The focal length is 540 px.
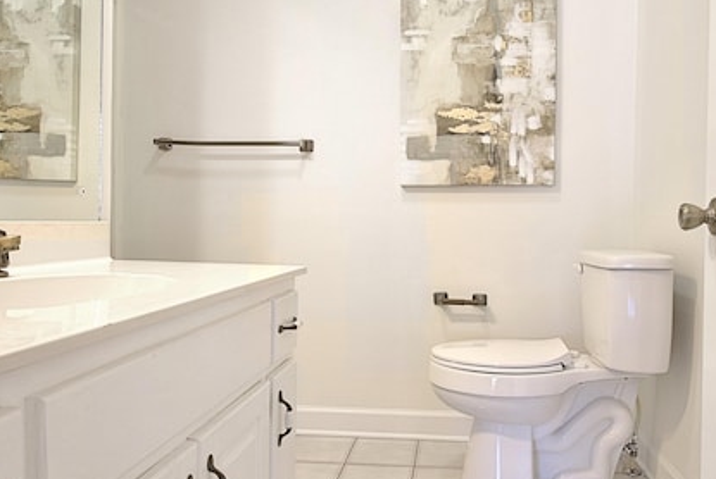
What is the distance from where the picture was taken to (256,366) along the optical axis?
1.07 metres

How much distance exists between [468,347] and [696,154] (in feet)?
2.99

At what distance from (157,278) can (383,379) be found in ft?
4.25

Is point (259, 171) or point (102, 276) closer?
point (102, 276)

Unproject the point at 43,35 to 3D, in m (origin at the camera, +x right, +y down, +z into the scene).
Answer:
(-0.76, -0.50, 1.38)

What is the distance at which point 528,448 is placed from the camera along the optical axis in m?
1.66

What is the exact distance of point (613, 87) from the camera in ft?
6.60

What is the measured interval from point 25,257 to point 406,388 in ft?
4.64

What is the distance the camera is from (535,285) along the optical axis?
2.07 metres

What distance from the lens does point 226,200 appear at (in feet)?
7.53

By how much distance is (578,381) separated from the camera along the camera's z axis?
162cm

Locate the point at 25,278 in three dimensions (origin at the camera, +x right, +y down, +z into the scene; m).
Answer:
(-0.63, 0.07, 1.11)

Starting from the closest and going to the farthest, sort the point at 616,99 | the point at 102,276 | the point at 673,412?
the point at 102,276
the point at 673,412
the point at 616,99

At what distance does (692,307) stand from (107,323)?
5.17 ft

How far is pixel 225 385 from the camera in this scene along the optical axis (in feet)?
3.06

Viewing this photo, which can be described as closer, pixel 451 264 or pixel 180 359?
pixel 180 359

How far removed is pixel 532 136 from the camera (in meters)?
2.04

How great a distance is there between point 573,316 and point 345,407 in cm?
99

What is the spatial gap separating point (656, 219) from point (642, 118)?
1.34 ft

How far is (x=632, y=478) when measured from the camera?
1835mm

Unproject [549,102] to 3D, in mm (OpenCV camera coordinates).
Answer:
(746, -533, 2024)

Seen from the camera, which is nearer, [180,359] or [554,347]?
[180,359]

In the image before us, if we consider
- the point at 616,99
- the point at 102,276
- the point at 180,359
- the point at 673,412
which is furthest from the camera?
the point at 616,99
